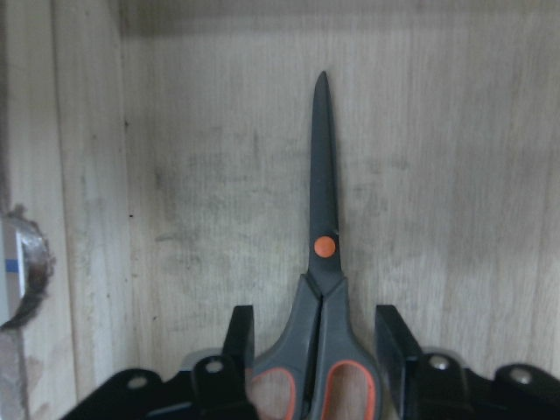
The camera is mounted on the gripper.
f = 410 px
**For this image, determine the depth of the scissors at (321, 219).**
~19.1 centimetres.

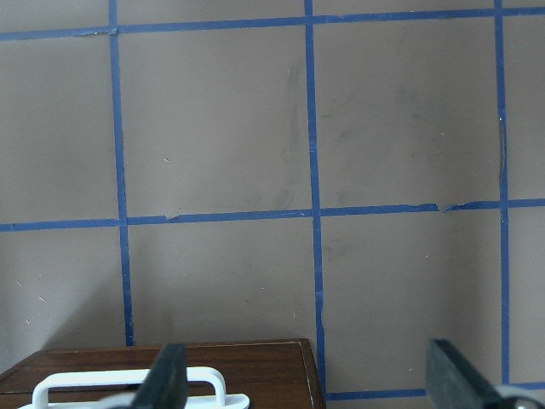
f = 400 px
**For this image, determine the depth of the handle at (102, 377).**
~34.4 centimetres.

